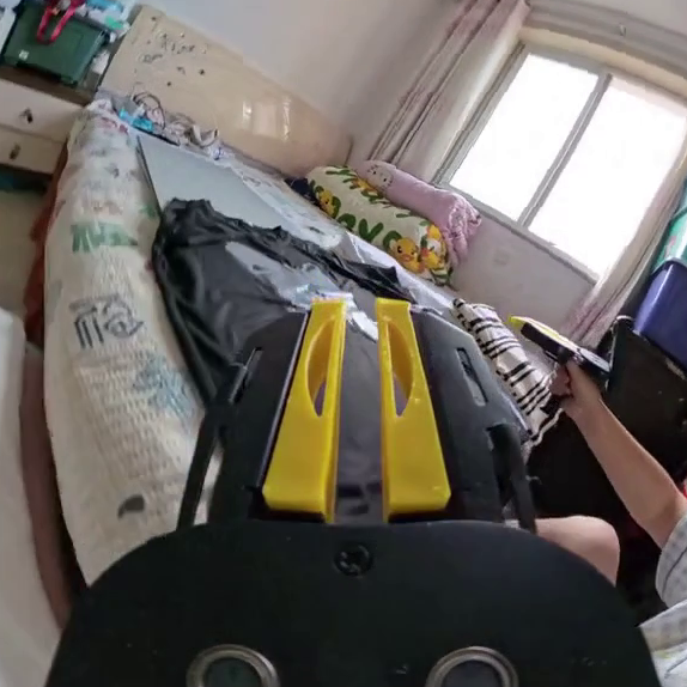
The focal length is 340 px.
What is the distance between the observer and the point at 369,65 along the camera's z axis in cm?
245.0

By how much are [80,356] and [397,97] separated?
3.36 meters

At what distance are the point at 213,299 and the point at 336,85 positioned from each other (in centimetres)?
304.2

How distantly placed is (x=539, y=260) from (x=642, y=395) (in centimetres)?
125.1

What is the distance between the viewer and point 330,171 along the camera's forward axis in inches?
89.20

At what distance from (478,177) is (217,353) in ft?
9.68

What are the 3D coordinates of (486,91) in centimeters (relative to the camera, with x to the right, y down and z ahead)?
(130.9, -227.1, 232.5)

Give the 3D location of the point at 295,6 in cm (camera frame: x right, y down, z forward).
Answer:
(-42.7, -255.2, 172.3)

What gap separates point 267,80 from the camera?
2.09 meters

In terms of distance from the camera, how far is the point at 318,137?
8.960 ft

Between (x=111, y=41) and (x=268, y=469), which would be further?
(x=111, y=41)

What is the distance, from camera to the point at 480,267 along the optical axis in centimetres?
229.4

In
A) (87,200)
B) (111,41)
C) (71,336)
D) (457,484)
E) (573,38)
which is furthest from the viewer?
(573,38)

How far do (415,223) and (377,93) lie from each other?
77.01 inches

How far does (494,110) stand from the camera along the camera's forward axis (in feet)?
7.84

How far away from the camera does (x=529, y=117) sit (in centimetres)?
219.6

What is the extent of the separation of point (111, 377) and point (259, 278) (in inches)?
13.74

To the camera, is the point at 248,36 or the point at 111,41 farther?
the point at 248,36

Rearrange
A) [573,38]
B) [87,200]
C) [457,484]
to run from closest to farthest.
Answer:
[457,484] < [87,200] < [573,38]

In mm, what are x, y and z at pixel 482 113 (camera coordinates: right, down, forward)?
(1272, -2069, 2417)

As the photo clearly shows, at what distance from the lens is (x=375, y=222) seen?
1.94 meters

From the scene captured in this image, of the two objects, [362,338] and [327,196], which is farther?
[327,196]

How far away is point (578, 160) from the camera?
195.5 cm
